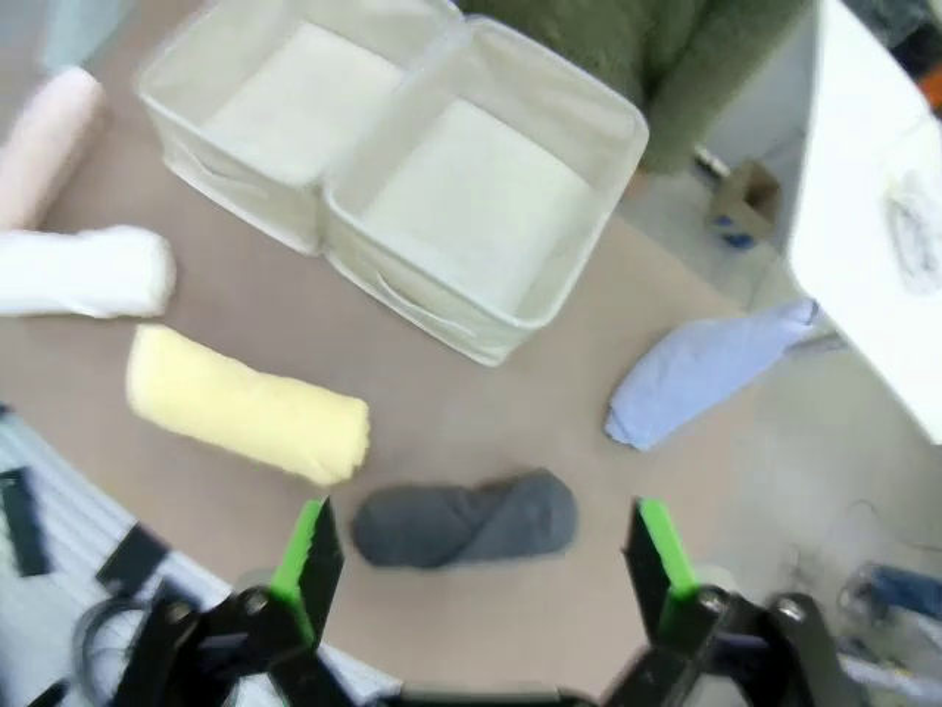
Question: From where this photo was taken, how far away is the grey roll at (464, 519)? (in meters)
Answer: About 0.452 m.

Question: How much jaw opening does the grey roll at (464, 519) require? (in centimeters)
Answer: The grey roll at (464, 519): about 7.1 cm.

